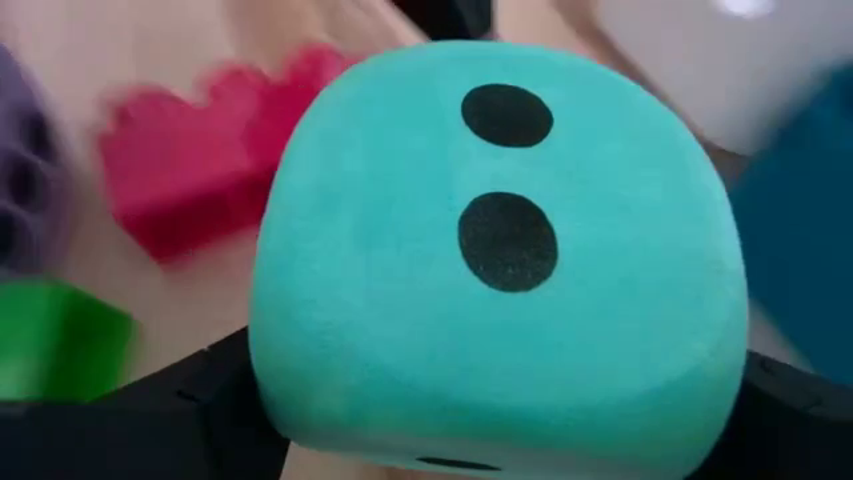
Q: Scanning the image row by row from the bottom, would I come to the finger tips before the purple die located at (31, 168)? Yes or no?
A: Yes.
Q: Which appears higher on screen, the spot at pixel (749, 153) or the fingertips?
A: The spot at pixel (749, 153).
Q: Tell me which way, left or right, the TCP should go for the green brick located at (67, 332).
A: Left.
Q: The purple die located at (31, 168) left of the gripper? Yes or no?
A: Yes.
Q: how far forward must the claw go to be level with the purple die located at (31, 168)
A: About 1.7 inches.
